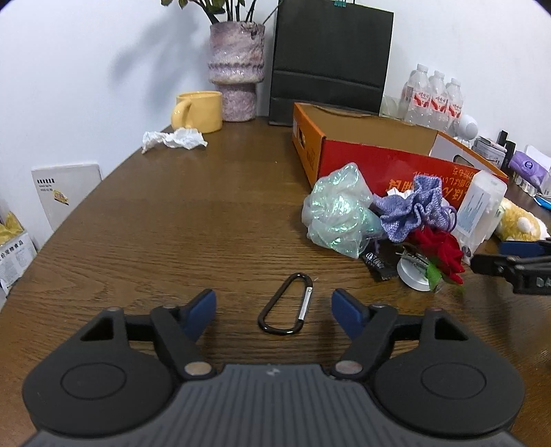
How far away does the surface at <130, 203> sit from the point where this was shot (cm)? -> Approx. 26.4 cm.
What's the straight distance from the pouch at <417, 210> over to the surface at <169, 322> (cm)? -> Approx. 16.5 cm.
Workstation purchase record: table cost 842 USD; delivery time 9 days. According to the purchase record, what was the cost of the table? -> The table cost 842 USD.
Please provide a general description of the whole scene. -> A black gripper reaches over a dark brown wooden table on which a small looped item lies alone in the foreground. Crumpled items in green, purple, red and white are gathered on the right in front of a large open container. Farther back are a mug, a crumpled white tissue, a vase with stems, plastic bottles and a black chair back against a pale wall.
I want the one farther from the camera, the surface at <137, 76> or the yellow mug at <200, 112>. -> The surface at <137, 76>.
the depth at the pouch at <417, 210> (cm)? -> Approx. 16.0 cm.
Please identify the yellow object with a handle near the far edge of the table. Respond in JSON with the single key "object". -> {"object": "mug"}
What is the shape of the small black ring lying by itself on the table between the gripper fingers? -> It is an elongated oval loop, somewhat like a rounded rectangle.
